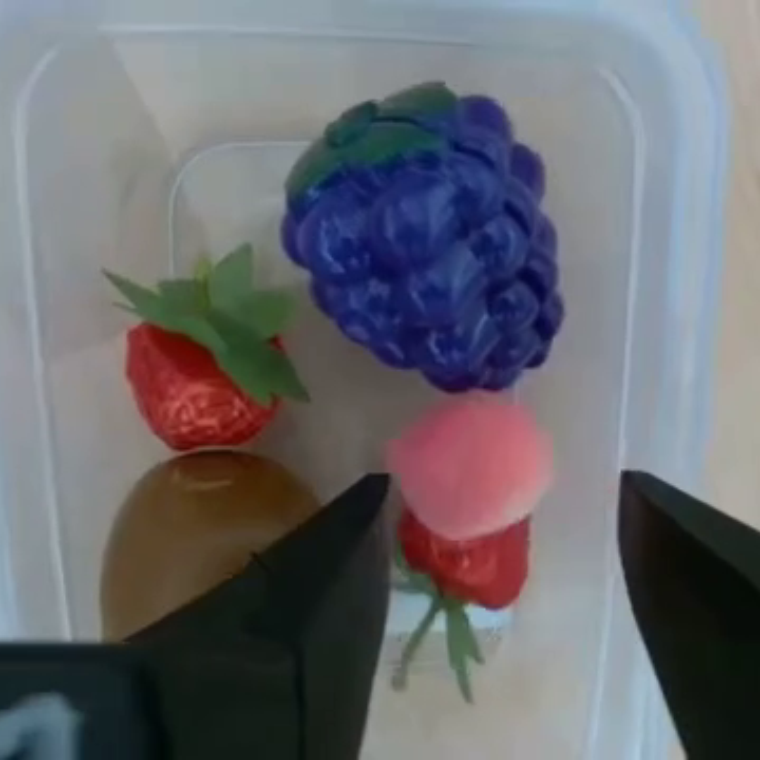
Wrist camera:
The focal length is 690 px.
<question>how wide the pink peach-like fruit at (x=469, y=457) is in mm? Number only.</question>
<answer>29</answer>
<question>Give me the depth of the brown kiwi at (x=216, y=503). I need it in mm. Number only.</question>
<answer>129</answer>
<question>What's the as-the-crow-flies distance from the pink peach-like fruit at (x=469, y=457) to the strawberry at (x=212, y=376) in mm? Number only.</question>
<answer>51</answer>
